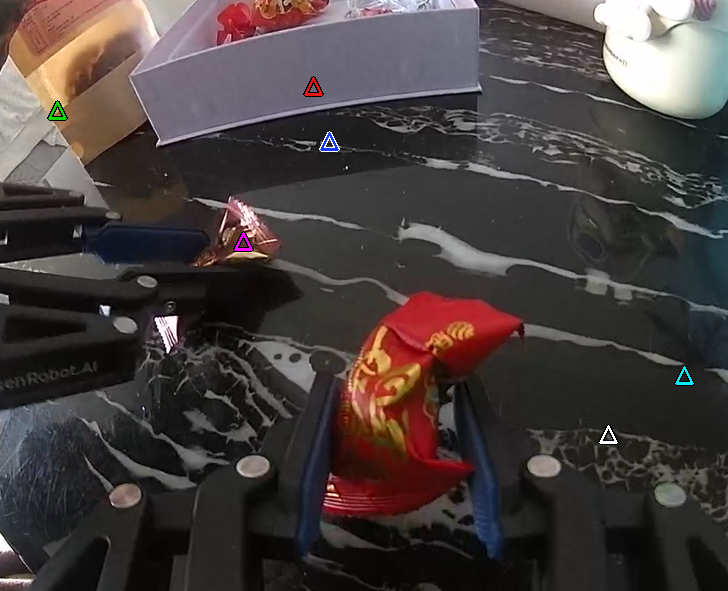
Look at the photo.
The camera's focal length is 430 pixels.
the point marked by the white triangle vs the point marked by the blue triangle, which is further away the point marked by the blue triangle
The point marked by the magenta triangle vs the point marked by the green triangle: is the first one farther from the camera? no
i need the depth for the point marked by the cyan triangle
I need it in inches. roughly 5.2 inches
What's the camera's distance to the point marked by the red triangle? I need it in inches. roughly 9.5 inches
